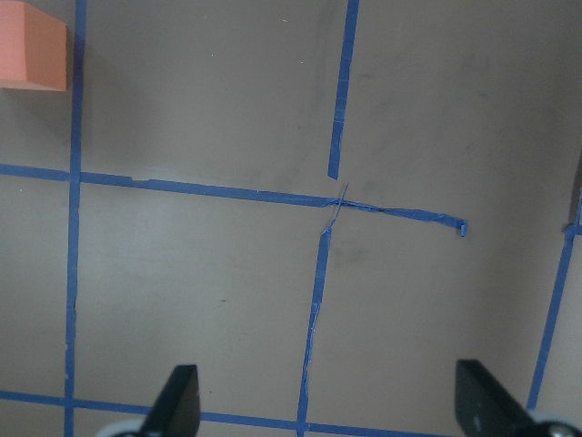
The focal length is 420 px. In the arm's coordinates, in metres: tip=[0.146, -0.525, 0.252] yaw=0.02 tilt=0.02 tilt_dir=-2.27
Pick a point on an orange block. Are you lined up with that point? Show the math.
Orange block: at (33, 36)
Spot straight below the gripper: (308, 250)
Offset right in the picture ≈ -0.222 m
Offset up in the picture ≈ 0.188 m
Picture right, in the arm's axes = (cos(yaw), sin(yaw)) = (cos(0.02), sin(0.02)) = (1.000, 0.020)
Picture up, in the arm's axes = (-sin(yaw), cos(yaw)) = (-0.020, 1.000)
Move = offset right · picture right + offset up · picture up = -0.222 · (1.000, 0.020) + 0.188 · (-0.020, 1.000) = (-0.226, 0.184) m
New position = tip + move = (0.146, -0.525) + (-0.226, 0.184) = (-0.080, -0.341) m
Distance to move = √((-0.226)² + 0.184²) = 0.291 m
Lined up (within 0.02 m)? 0.291 ≥ 0.02, so no
